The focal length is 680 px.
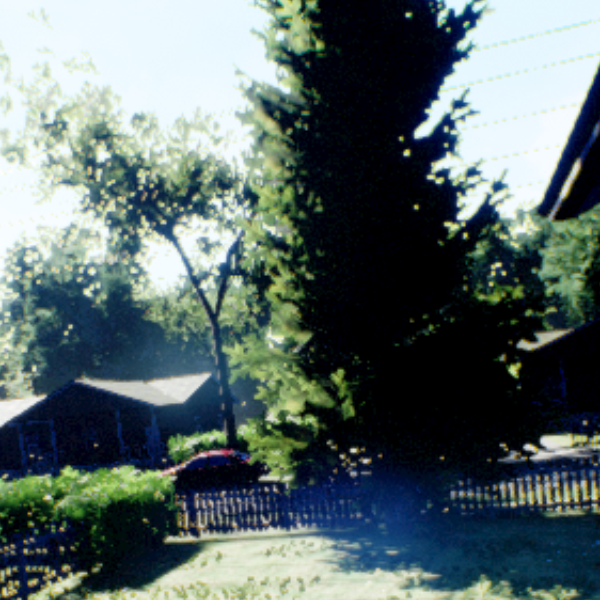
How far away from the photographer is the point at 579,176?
15.8ft

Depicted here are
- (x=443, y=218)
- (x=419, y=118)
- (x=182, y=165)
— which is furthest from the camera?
(x=182, y=165)

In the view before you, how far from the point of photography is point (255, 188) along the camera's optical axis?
1551cm

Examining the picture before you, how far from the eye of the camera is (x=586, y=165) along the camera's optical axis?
4.62 meters

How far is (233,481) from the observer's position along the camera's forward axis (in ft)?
94.8

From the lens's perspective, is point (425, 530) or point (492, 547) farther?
point (425, 530)

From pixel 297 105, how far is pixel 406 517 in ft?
30.2

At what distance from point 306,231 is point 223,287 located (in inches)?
878

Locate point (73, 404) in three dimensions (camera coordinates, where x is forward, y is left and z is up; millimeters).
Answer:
(44355, 15084, -7092)

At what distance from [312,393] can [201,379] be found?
39910 millimetres

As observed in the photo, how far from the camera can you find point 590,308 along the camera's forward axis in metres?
66.4

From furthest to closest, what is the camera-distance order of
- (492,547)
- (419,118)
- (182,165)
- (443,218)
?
(182,165) > (419,118) > (443,218) > (492,547)

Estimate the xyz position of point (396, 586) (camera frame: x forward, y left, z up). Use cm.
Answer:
(1060, -159, -471)

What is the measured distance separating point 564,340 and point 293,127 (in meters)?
31.3

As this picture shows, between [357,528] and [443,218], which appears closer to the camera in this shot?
[443,218]

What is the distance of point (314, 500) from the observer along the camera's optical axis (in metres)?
16.6

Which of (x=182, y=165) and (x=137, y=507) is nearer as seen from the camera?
(x=137, y=507)

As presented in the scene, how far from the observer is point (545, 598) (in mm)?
9126

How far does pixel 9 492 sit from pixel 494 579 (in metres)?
12.8

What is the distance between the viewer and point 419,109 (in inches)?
616

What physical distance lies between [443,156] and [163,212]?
82.3 feet

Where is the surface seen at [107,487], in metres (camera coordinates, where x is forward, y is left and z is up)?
(14.23, 4.21, -4.12)

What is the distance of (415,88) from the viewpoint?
50.9 ft
